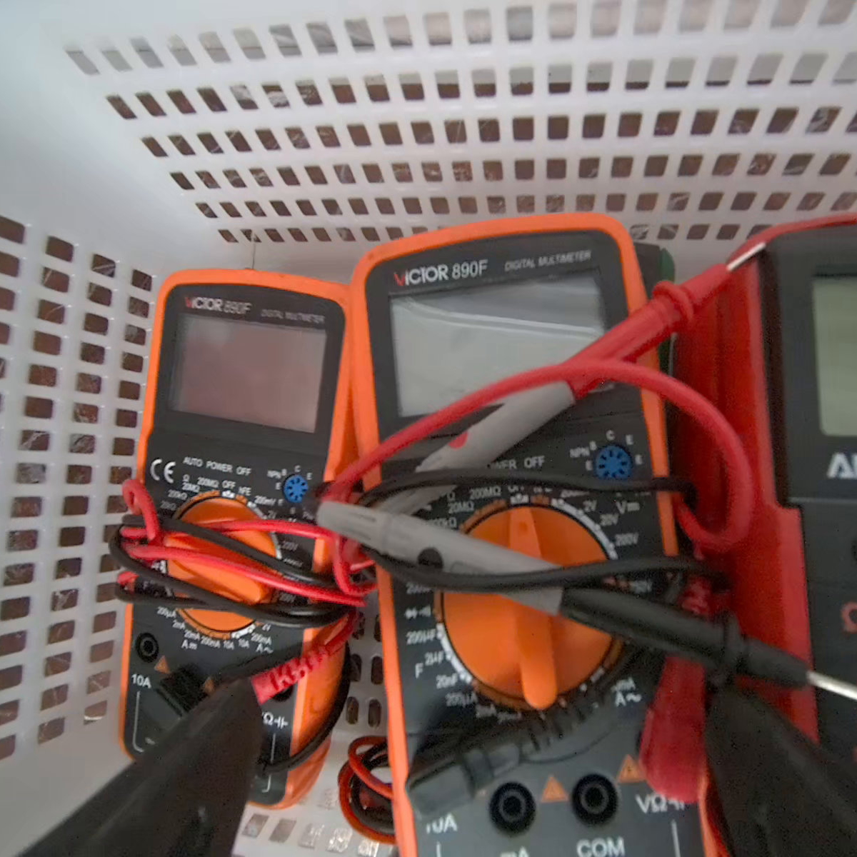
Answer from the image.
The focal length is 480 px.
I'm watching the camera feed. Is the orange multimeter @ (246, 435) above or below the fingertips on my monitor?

In the shot, the orange multimeter @ (246, 435) is above the fingertips.

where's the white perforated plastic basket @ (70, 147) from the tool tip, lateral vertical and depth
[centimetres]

13.5 cm to the left, 9.5 cm up and 11.5 cm forward in the hand's frame.

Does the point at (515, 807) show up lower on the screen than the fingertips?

Yes.

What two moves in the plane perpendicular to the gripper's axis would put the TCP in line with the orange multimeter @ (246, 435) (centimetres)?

Jog 8.0 cm to the left and 1.3 cm up.

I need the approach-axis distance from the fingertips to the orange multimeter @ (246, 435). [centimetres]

Estimated 8.3 cm.

